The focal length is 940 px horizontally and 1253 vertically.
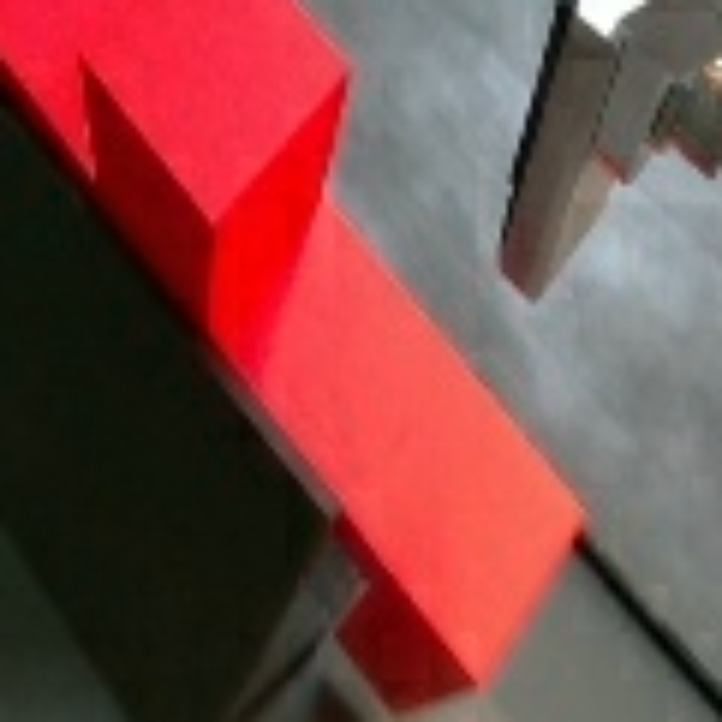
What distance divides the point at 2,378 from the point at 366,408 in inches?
2.74

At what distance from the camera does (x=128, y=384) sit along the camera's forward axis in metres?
0.16

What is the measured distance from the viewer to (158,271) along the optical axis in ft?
0.53

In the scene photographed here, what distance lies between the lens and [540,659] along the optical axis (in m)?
0.29

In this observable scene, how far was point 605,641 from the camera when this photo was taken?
33.4 centimetres

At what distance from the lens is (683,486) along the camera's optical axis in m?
0.38

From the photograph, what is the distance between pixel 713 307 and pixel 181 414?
0.31 metres

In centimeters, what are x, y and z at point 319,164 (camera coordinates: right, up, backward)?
(-0.7, 2.5, -15.8)

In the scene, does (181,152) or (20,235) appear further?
(20,235)

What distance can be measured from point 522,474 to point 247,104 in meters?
0.07

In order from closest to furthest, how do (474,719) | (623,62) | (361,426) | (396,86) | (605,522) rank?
(623,62)
(361,426)
(474,719)
(605,522)
(396,86)

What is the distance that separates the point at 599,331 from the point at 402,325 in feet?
0.82

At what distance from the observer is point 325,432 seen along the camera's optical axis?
0.532 ft

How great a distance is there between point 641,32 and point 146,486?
0.10 metres

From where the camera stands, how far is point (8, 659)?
159 millimetres

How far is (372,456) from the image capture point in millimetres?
163

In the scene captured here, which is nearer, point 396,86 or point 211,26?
point 211,26

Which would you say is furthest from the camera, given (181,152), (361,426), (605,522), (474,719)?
(605,522)

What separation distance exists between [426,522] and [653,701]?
0.20 m

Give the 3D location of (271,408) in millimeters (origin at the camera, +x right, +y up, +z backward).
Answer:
(-16, -6, -161)

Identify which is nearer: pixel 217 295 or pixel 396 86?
pixel 217 295

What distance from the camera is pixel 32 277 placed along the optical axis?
16.9 cm

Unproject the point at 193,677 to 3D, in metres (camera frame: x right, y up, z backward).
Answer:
(-0.029, -0.040, -0.163)
